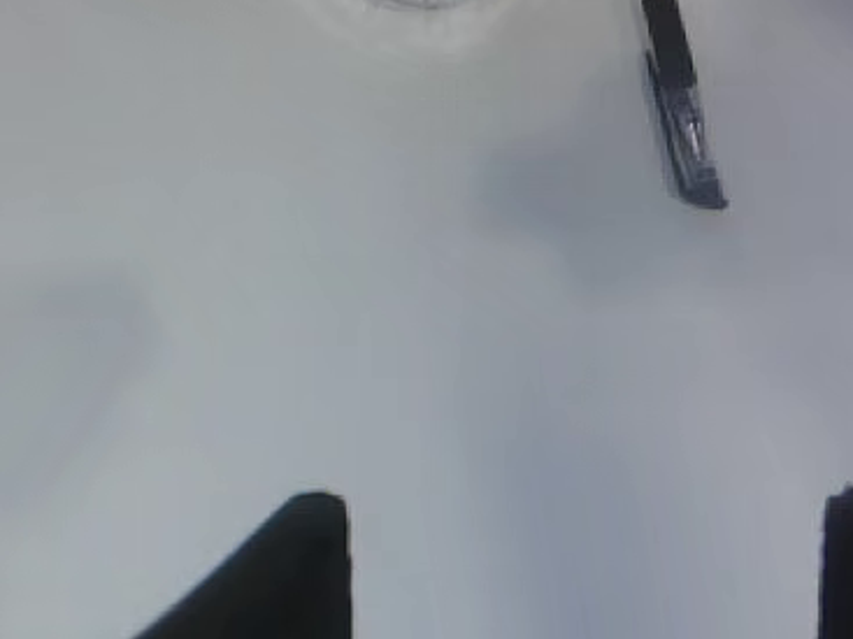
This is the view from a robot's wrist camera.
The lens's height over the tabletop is 32.1 centimetres.
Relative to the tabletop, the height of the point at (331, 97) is 0.0 centimetres.
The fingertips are 19.8 centimetres off the tabletop.
